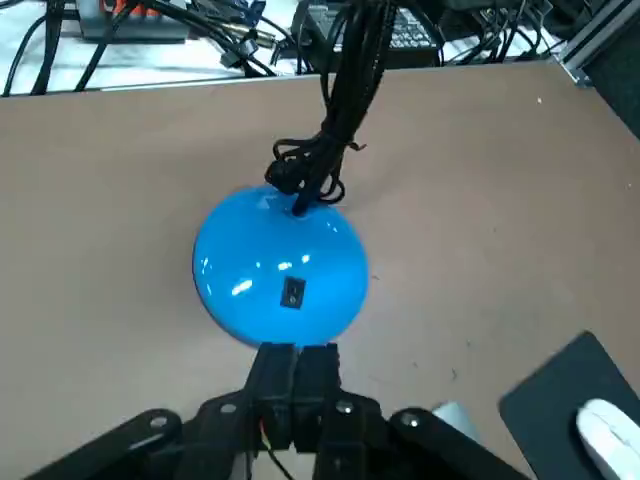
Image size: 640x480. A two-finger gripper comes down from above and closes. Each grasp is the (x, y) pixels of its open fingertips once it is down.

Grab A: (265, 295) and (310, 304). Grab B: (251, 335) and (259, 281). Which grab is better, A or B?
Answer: A

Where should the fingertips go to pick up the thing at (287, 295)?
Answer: [[263, 296], [313, 303]]

